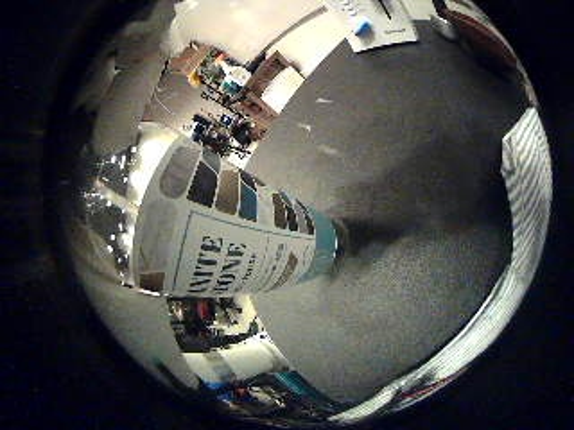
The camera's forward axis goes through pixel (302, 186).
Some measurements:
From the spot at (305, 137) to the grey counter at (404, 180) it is 17 cm.
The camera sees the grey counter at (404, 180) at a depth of 12 cm.
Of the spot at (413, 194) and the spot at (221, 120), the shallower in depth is the spot at (413, 194).
